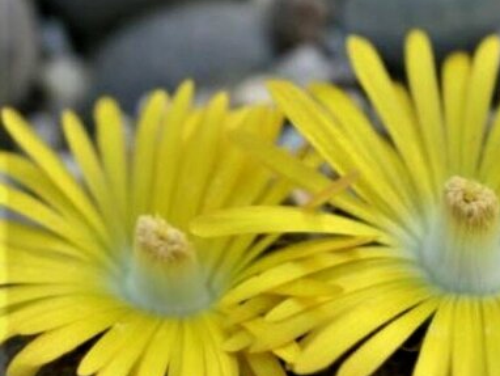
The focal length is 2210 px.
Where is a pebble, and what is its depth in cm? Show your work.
Pixel: (182, 49)
Edges: (94, 70), (265, 28)
Apparent size = sqrt((265 - 94)**2 + (70 - 28)**2) = 176 px
Actual size ~ 2.4 cm
Depth = focal length * actual size / apparent size = 2210 * 2.4 / 176 = 30.1 cm
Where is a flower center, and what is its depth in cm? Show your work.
Pixel: (465, 240)
Edges: (465, 178), (465, 292)
Apparent size = 292 - 178 = 114 px
Actual size ~ 1.2 cm
Depth = focal length * actual size / apparent size = 2210 * 1.2 / 114 = 23.3 cm
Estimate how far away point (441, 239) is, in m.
0.229
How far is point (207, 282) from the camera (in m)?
0.233
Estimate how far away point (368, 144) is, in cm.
23.7
